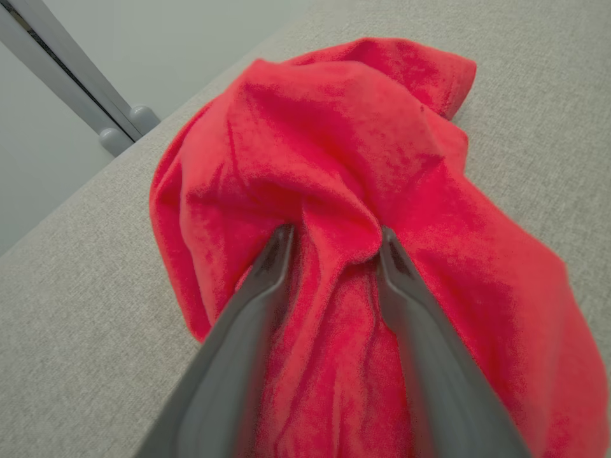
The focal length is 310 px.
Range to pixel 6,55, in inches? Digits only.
16.8
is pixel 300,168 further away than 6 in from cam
no
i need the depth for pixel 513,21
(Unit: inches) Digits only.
10.0
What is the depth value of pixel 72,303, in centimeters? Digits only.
19.5
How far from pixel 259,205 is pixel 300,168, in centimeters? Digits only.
1.8
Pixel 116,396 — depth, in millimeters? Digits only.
157
